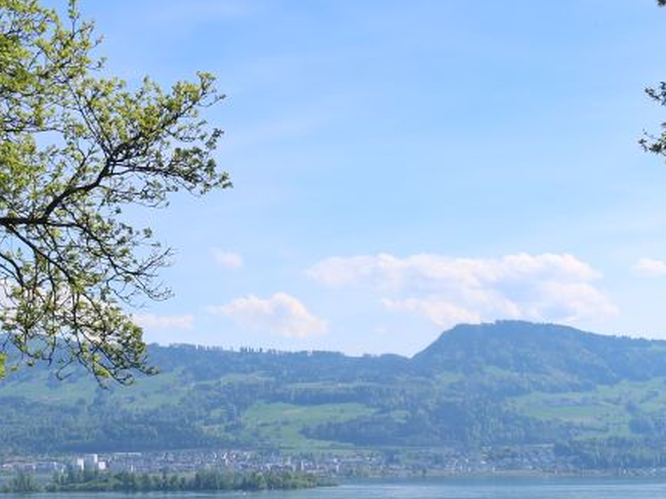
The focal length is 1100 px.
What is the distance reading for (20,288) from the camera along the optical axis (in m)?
14.3

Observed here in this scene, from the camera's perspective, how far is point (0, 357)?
44.5 feet

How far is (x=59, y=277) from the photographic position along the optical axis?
46.7ft

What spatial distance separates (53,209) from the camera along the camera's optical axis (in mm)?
14066

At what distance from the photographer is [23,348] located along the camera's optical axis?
14147mm

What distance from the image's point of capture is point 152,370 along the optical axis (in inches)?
560

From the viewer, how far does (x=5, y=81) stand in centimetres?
1224

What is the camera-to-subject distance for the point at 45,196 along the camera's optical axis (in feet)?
46.1

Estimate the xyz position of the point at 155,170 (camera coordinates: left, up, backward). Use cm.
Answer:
(230, 101, -1439)

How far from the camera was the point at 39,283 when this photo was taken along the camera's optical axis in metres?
14.3
